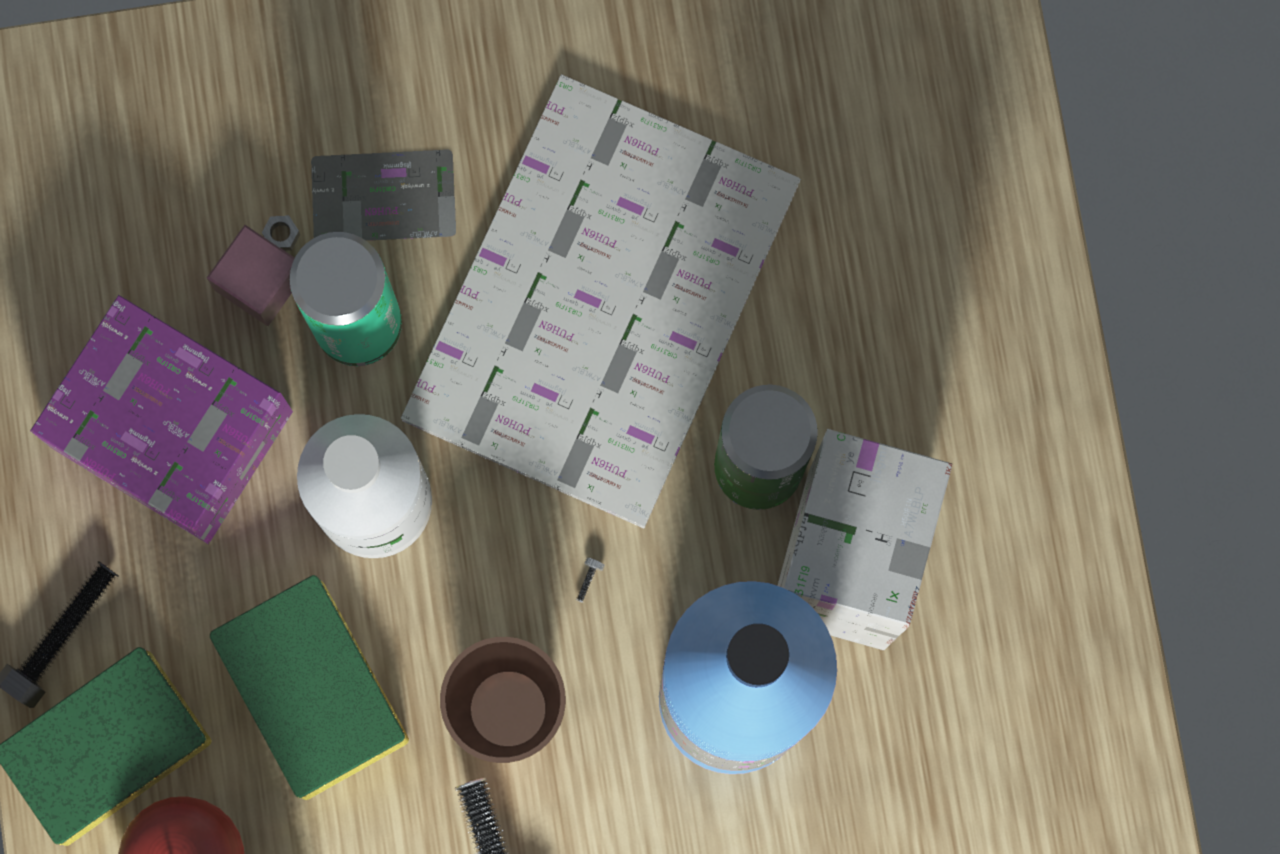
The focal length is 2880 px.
the spot at <377, 532> distance from lens (m): 1.60
the spot at <275, 160> range from camera (m): 1.75
estimated 3D distance, the box at <864, 536> to the spot at <485, 192> (m): 0.35
range to the cube at <253, 275> (m): 1.69
the spot at <406, 526> depth from viewpoint (m): 1.64
depth at the box at <864, 536> (m): 1.55
distance camera to the spot at <243, 613> (m): 1.66
